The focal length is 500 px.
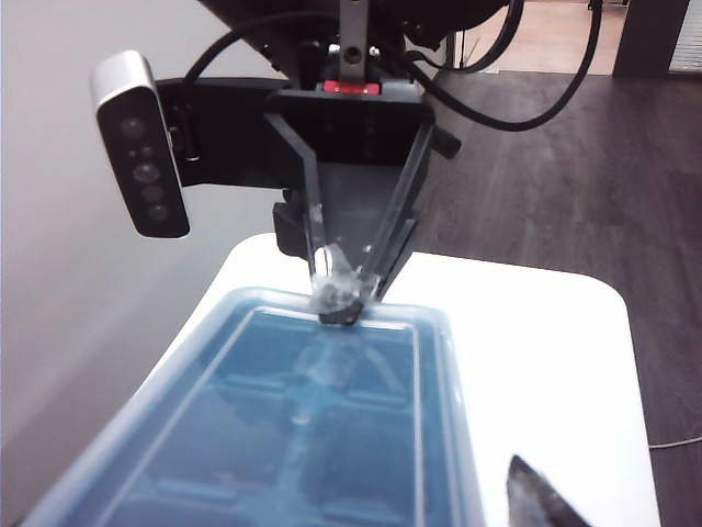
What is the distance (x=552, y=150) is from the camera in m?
2.076

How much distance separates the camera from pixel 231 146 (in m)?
0.212

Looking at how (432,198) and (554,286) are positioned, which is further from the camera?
(432,198)

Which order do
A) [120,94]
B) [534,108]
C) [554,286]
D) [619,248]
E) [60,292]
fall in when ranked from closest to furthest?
[120,94] → [554,286] → [60,292] → [619,248] → [534,108]

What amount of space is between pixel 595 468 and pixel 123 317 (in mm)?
794

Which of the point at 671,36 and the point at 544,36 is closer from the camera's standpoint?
the point at 671,36

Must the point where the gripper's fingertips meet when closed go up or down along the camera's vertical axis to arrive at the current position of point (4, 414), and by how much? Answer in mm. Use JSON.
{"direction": "down", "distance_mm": 175}

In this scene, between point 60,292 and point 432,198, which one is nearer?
point 60,292

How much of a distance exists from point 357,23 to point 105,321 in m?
0.835

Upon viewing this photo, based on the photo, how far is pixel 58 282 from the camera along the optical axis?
29.65 inches

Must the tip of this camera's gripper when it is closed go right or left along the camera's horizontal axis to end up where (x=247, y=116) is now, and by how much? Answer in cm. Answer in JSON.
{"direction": "left", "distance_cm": 3.7}

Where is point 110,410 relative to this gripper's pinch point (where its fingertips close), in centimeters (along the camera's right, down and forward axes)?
(-44.6, 22.6, 81.6)

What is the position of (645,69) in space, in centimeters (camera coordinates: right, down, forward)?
(146.2, -100.0, 256.4)

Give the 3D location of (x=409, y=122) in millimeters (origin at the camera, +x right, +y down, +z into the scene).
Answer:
(17, -49, 170)

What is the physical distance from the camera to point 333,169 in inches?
6.77

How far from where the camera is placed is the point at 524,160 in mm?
2020

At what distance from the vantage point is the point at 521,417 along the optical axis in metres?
0.418

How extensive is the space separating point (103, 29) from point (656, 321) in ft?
4.539

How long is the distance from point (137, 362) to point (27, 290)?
29.6 cm

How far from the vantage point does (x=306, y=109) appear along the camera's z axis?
0.171 metres

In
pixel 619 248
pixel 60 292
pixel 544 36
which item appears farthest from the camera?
pixel 544 36

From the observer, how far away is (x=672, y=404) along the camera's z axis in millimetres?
1126

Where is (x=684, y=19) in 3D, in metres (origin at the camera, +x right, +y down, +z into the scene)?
(1.561, -1.181, 2.386)

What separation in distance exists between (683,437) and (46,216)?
1.268 m

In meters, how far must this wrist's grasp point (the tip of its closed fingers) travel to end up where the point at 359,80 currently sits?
0.126

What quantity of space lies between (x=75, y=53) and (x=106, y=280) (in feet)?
1.161

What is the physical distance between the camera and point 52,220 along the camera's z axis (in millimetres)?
723
